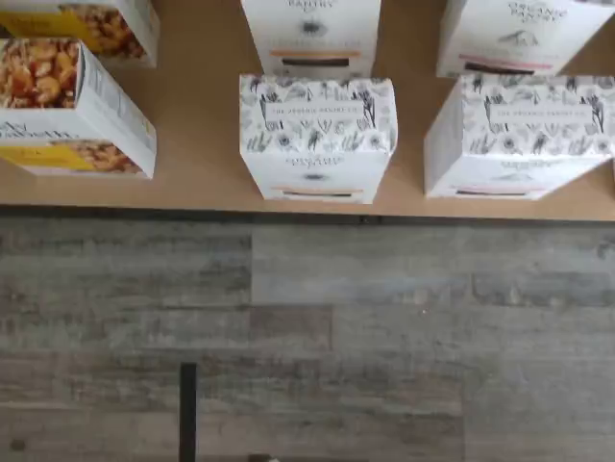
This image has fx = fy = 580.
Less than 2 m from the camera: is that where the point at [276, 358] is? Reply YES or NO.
YES
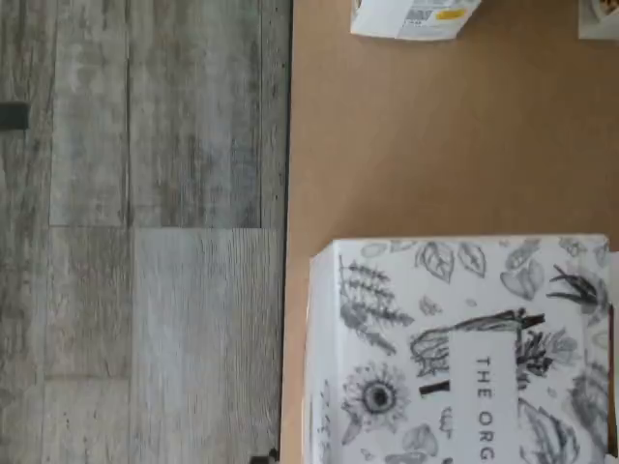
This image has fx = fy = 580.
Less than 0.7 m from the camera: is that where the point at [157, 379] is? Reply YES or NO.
YES
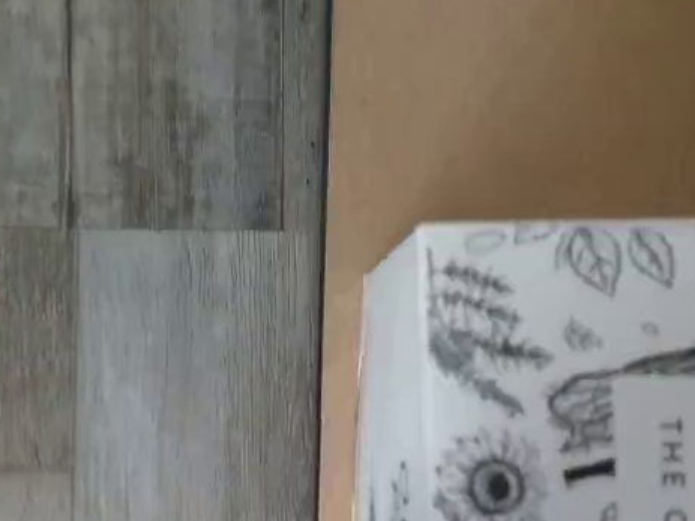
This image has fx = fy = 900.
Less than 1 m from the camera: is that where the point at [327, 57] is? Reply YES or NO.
YES
